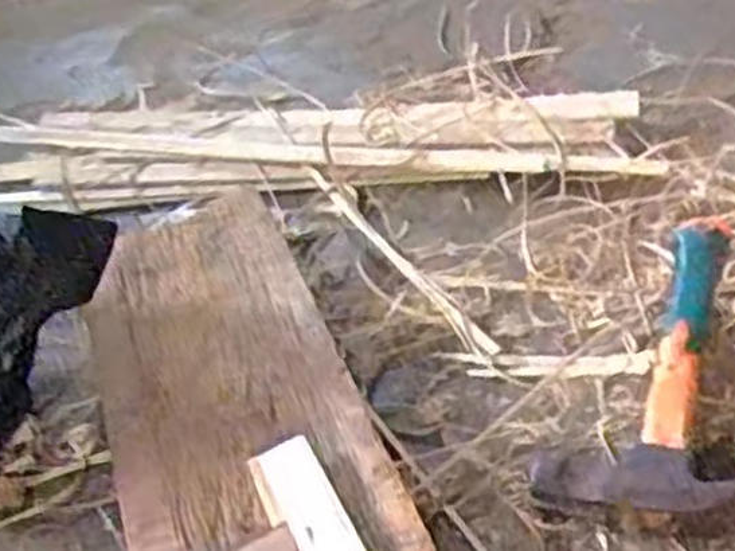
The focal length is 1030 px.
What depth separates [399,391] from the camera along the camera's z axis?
0.519 metres

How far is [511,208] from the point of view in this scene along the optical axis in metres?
0.630

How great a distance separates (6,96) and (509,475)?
595 millimetres

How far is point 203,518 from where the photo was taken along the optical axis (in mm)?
412

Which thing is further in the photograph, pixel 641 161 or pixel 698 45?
pixel 698 45

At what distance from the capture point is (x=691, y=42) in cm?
80.0

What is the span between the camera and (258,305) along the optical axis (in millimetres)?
507

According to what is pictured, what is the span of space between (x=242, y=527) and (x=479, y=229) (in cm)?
27.9

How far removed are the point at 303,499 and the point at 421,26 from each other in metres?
0.582

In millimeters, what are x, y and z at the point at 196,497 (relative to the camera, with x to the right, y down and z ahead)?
(-69, 90, 418)

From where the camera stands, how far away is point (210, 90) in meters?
0.825

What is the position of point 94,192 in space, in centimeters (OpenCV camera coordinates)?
(-18.6, -5.6, 70.0)

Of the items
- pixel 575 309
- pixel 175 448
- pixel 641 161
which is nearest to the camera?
pixel 175 448

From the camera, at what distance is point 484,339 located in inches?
21.15

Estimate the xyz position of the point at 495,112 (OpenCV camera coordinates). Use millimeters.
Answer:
(87, -111, 697)

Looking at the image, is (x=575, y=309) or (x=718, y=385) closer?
(x=718, y=385)

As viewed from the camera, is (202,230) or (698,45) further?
(698,45)

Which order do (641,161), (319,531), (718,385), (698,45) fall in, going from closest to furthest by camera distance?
(319,531)
(718,385)
(641,161)
(698,45)

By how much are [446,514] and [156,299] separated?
0.616 ft

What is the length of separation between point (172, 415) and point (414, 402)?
0.124 meters

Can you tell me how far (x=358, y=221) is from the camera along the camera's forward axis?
2.058 ft

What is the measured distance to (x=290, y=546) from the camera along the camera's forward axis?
383 mm

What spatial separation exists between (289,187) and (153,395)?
0.248 meters
